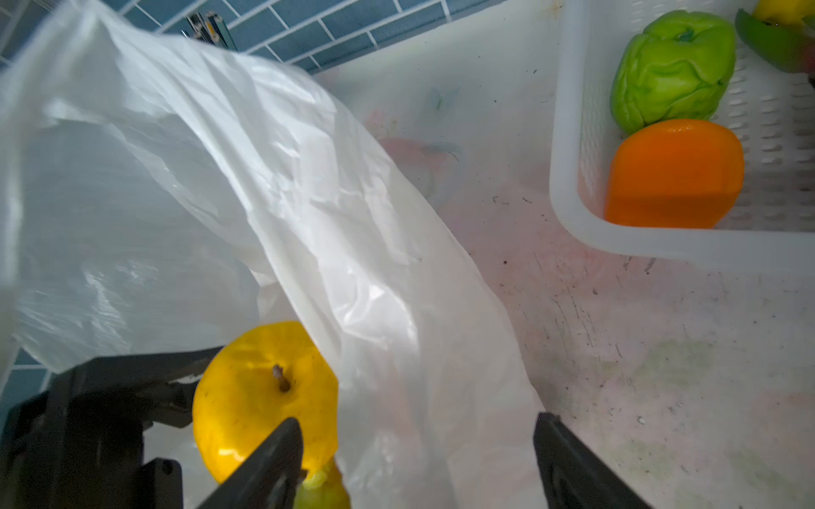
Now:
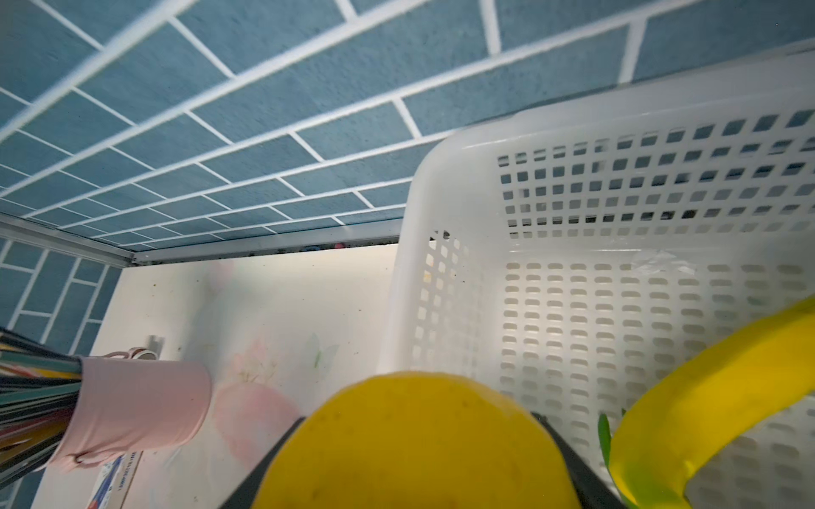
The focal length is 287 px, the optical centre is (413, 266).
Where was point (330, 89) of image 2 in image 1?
out of view
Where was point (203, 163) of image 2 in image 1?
out of view
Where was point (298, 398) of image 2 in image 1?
[422, 135]
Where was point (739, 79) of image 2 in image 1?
out of view
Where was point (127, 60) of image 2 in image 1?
out of view
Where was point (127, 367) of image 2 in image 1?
hidden
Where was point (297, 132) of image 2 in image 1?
out of view
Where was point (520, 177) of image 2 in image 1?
out of view
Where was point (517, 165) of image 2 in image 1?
out of view
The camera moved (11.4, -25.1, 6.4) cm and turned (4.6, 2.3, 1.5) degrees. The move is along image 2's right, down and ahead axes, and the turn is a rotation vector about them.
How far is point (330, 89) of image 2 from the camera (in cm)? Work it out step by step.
Same point in image 1: out of view, so can't triangulate
Estimated depth ≈ 18.0 cm
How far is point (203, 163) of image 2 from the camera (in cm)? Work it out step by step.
Same point in image 1: out of view, so can't triangulate
Estimated depth ≈ 27.1 cm
